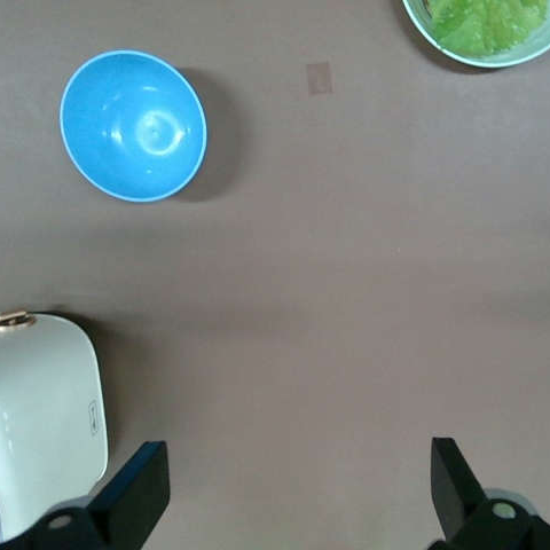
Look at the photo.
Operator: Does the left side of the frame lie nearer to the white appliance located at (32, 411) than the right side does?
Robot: Yes
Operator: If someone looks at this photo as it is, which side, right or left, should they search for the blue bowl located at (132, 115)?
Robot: Left
